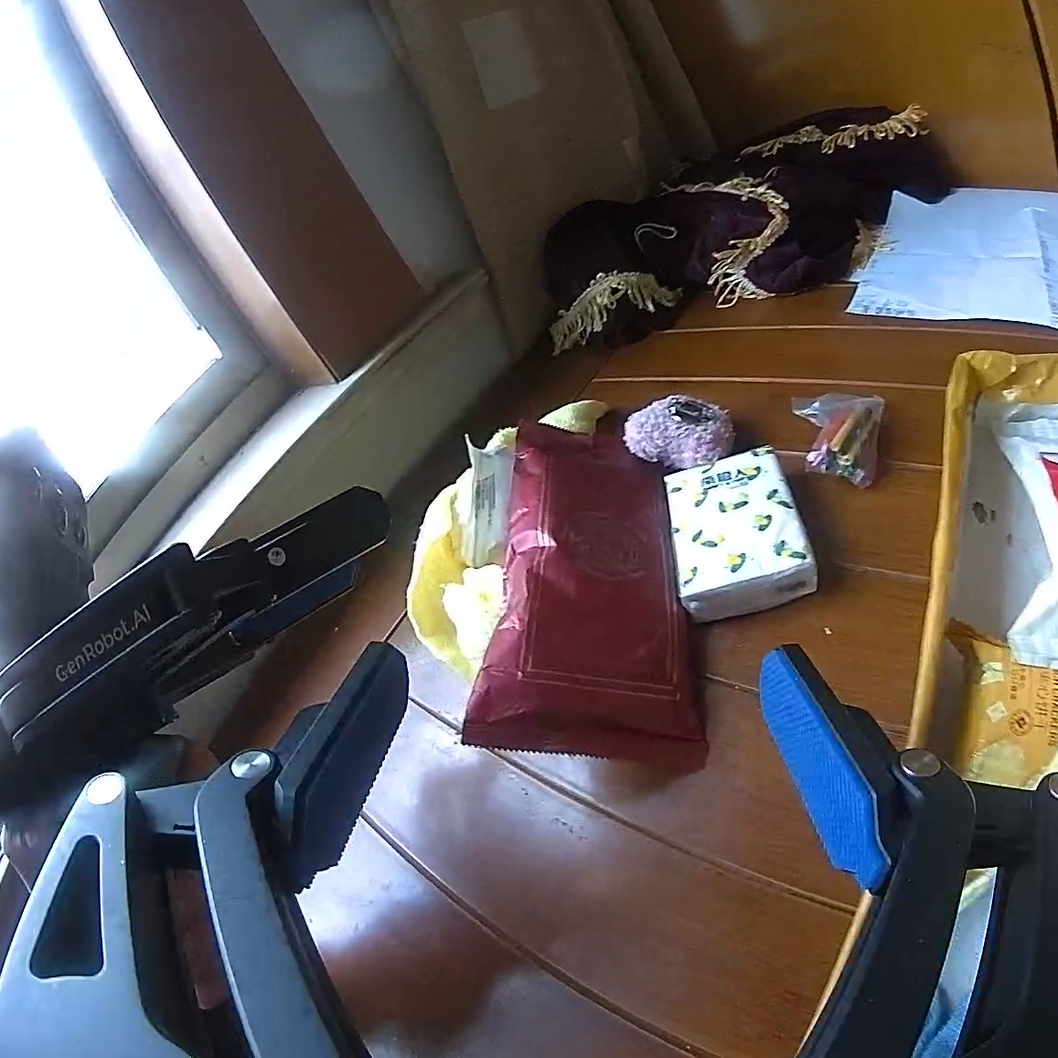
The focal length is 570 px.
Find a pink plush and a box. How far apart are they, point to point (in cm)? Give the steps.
Pink plush: pixel (679, 432), depth ≈ 28.0 cm
Box: pixel (740, 539), depth ≈ 21.9 cm
Gap in the image plane ≈ 5.1 cm
Depth gap = 28.0 - 21.9 = 6.1 cm
Total distance = √(gap in the image plane² + depth gap²) = √(5.1² + 6.1²) = 8.0 cm
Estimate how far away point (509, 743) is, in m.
0.18
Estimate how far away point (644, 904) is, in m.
0.15
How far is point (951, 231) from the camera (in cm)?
36.3
